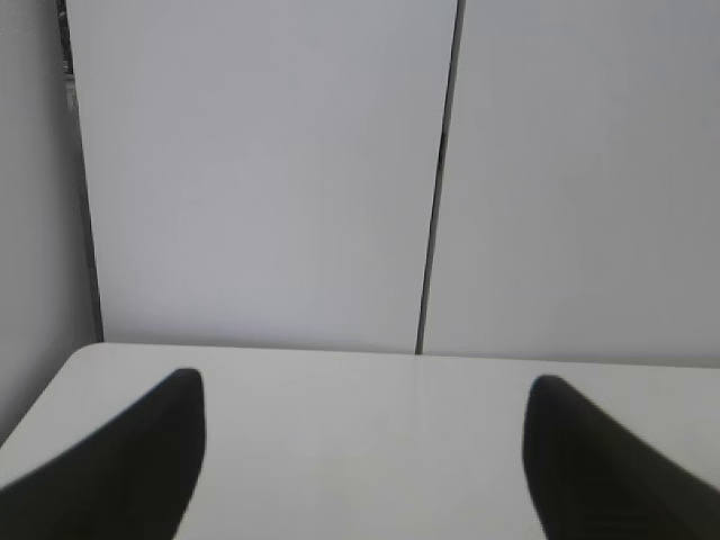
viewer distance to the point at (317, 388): 603 mm
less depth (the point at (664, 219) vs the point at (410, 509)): The point at (410, 509)
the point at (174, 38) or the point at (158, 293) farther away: The point at (158, 293)
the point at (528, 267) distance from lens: 640 mm
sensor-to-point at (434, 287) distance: 646 mm
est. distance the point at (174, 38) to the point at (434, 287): 378 mm
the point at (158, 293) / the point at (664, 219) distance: 581 mm
